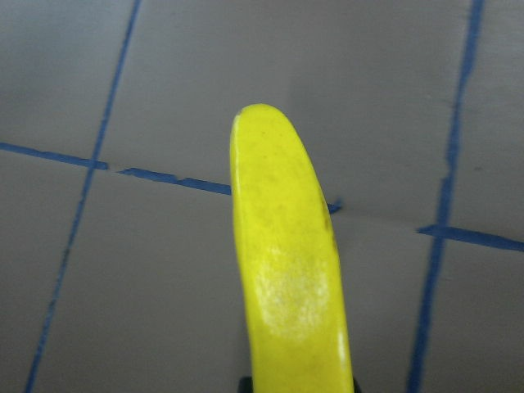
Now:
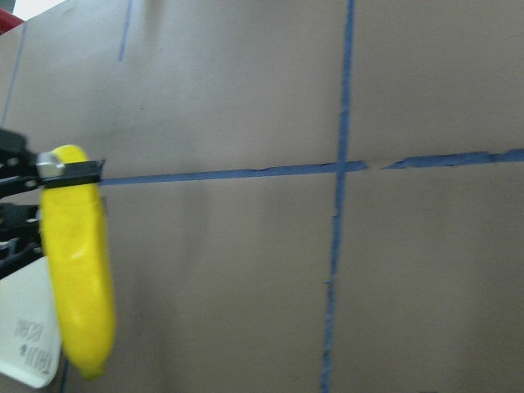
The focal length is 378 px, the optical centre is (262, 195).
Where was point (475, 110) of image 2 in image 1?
[178, 142]
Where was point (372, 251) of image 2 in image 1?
[94, 233]
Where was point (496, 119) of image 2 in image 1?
[187, 153]
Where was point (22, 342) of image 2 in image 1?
out of view
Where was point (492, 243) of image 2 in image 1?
[160, 241]
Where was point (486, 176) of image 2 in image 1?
[170, 192]
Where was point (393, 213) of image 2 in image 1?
[114, 207]
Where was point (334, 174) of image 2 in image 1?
[87, 169]
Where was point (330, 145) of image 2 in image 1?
[90, 144]
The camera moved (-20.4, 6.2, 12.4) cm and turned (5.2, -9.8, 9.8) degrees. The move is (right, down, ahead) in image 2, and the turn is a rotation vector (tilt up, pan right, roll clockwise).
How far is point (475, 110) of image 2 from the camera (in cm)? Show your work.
Match in image 1: (178, 142)
Lens distortion: small
With the camera's turn undone = (178, 142) rotated by (-5.2, 9.8, -9.8) degrees = (239, 187)
Parallax in x = 239 - 475 = -236 px
Pixels from centre = 239 - 262 = -23 px
Depth = (focal length · move right - pixels from centre · move ahead) / parallax = (378 · (-20.4) - (-23) · 12.4) / (-236) = (-7711.2 - (-285.2)) / (-236) = -7426 / (-236) = 31.5 cm
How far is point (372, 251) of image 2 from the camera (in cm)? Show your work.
Match in image 1: (94, 233)
Lens distortion: small
With the camera's turn undone = (94, 233) rotated by (-5.2, 9.8, -9.8) degrees = (176, 287)
Parallax in x = 176 - 372 = -196 px
Pixels from centre = 176 - 262 = -86 px
Depth = (focal length · move right - pixels from centre · move ahead) / parallax = (378 · (-20.4) - (-86) · 12.4) / (-196) = (-7711.2 - (-1066.4)) / (-196) = -6644.8 / (-196) = 33.9 cm
